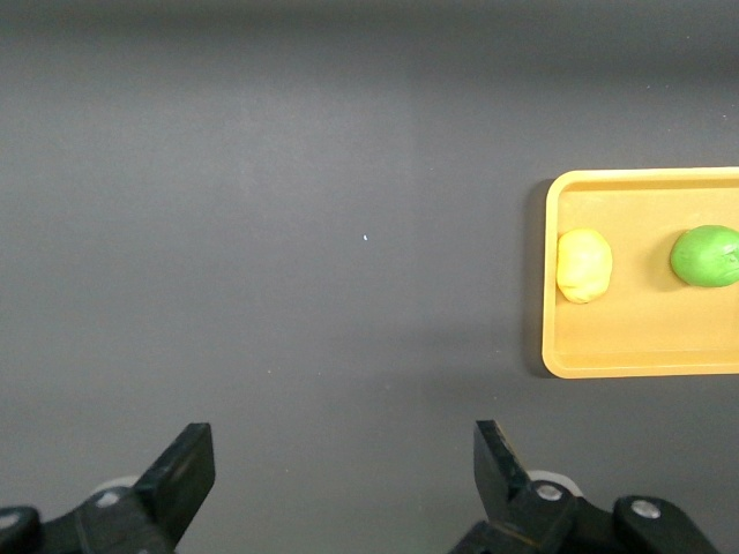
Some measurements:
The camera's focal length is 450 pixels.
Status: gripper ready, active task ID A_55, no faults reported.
Question: How far is the tray located at [647, 345] from me, looking through this camera in cm? Leave out the unit.
Answer: 59.0

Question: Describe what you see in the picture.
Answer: A yellow tray holding a yellow lemon-like item and a round green item sits on a grey surface, with black gripper fingers at the bottom edge.

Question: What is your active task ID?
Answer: A_55

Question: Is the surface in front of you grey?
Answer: Yes, the surface is grey.

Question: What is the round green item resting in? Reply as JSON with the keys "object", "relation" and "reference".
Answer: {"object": "round green item", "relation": "in", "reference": "yellow tray"}

